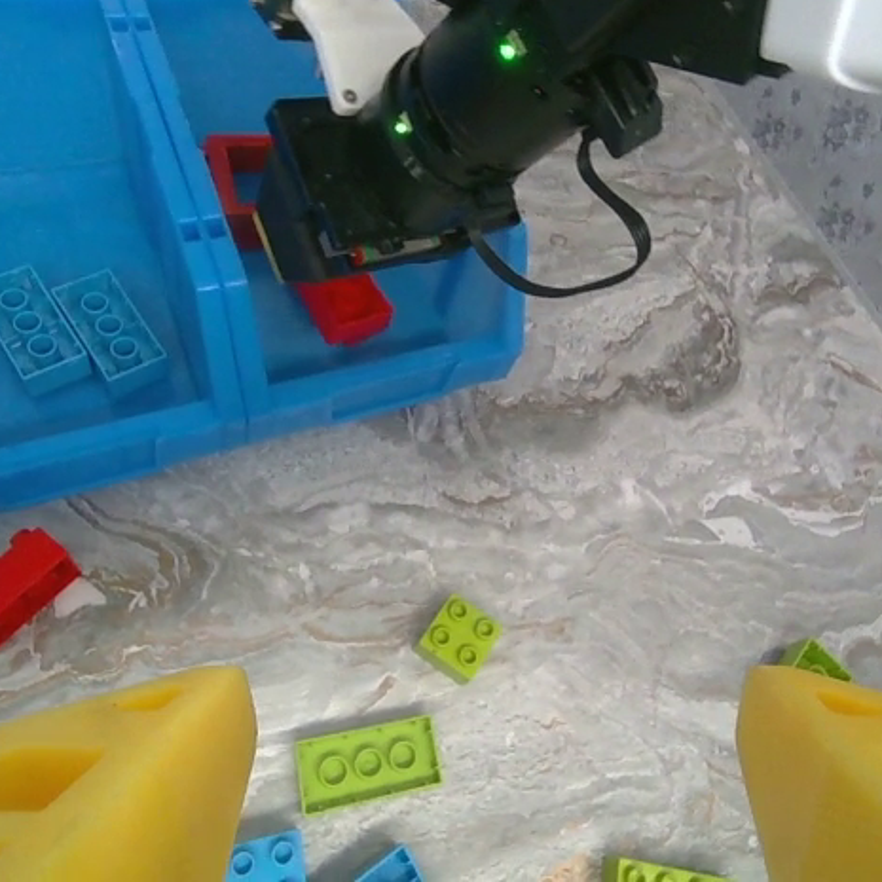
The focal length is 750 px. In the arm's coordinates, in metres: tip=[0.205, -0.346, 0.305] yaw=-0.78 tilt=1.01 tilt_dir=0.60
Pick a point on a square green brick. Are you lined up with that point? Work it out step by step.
Square green brick: at (459, 636)
Going straight down, the gripper lands at: (310, 816)
Offset right in the picture ≈ 0.062 m
Offset up in the picture ≈ 0.081 m
Picture right, in the arm's axes = (cos(yaw), sin(yaw)) = (cos(-0.78), sin(-0.78)) = (0.711, -0.703)
Picture up, in the arm's axes = (-sin(yaw), cos(yaw)) = (0.703, 0.711)
Move = offset right · picture right + offset up · picture up = 0.062 · (0.711, -0.703) + 0.081 · (0.703, 0.711) = (0.101, 0.014) m
New position = tip + move = (0.205, -0.346) + (0.101, 0.014) = (0.306, -0.332) m
Distance to move = √(0.101² + 0.014²) = 0.102 m
Lined up (within 0.02 m)? 0.102 ≥ 0.02, so no
